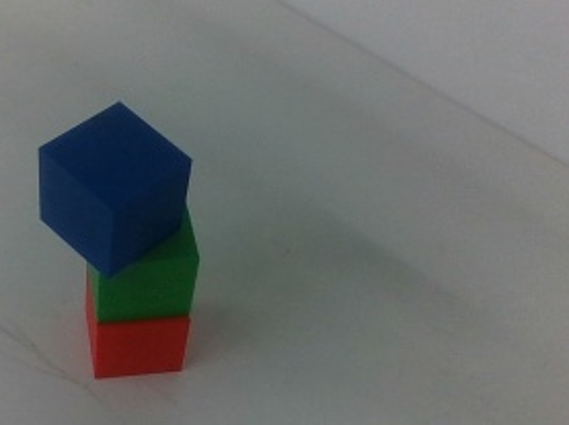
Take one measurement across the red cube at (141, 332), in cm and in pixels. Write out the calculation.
True size ≈ 5.3 cm
Endpoints: (89, 332), (187, 332)
Size in the image = 187 - 89 = 98 px
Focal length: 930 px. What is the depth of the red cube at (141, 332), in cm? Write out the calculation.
Distance = focal length * true size / size in the image = 930 * 5.3 / 98 = 50.3 cm
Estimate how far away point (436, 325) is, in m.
0.575
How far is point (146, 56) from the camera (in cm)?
69.5
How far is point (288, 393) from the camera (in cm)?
52.7
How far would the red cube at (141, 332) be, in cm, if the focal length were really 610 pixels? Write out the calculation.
Distance = focal length * true size / size in the image = 610 * 5.3 / 98 = 33.0 cm
